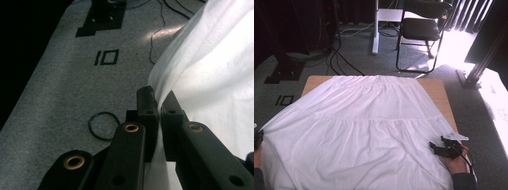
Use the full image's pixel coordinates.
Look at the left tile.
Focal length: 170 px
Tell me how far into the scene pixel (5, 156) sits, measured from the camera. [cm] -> Roughly 89.8 cm.
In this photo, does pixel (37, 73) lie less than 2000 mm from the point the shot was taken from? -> Yes
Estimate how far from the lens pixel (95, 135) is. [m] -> The camera is 0.823 m from pixel (95, 135).
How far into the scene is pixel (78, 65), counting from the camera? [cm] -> Around 108.9 cm.
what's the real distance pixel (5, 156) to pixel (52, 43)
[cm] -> They're about 77.5 cm apart.
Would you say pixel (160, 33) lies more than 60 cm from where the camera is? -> Yes
